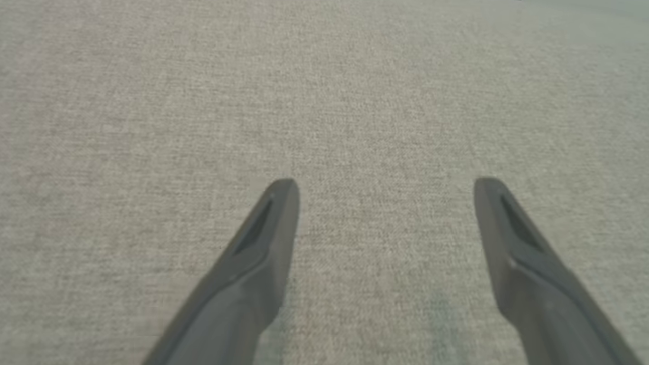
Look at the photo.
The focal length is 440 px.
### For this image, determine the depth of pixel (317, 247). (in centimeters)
13.5

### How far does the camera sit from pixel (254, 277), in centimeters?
8.0

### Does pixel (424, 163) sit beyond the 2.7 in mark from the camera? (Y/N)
Y.

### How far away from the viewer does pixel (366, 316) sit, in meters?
0.122

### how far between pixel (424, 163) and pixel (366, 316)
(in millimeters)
65

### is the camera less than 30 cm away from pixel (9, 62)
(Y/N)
Y.

